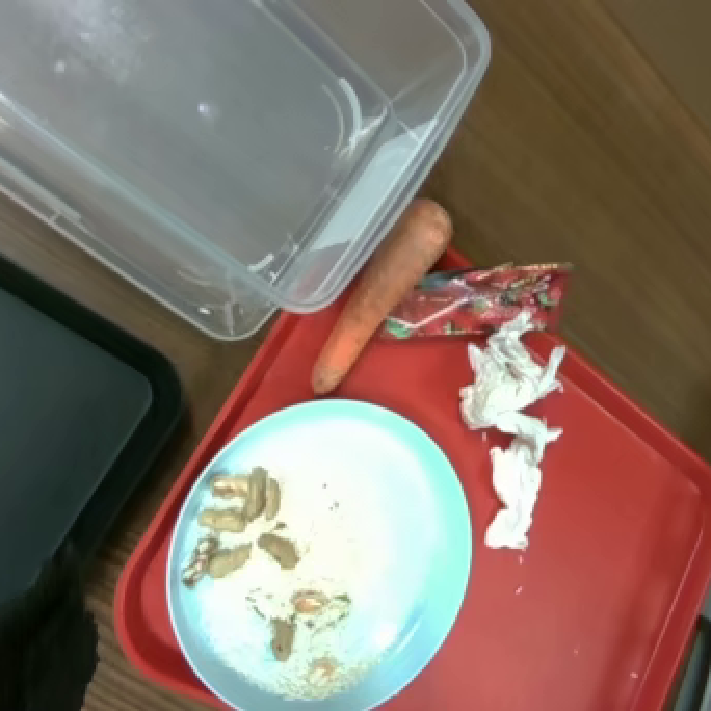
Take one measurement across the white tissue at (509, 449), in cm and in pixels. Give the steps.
True span ~ 15.5 cm
Edge pixels: (504, 548), (516, 320)
Span in the image = sqrt((516 - 504)**2 + (548 - 320)**2) = 228 px
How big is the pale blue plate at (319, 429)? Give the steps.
True span ~ 18.4 cm
Edge pixels: (202, 680), (437, 445)
Span in the image = sqrt((437 - 202)**2 + (680 - 445)**2) = 332 px
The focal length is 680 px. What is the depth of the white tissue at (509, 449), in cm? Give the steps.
Depth = focal length * true span / span in the image = 680 * 15.5 / 228 = 46.2 cm
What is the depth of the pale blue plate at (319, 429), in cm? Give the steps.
Depth = focal length * true span / span in the image = 680 * 18.4 / 332 = 37.7 cm
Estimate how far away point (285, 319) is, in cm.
38.5
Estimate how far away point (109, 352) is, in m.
0.349
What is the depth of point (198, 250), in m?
0.371
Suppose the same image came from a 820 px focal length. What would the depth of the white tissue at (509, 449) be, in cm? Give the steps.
Depth = focal length * true span / span in the image = 820 * 15.5 / 228 = 55.7 cm
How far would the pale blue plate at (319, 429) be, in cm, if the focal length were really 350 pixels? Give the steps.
Depth = focal length * true span / span in the image = 350 * 18.4 / 332 = 19.4 cm
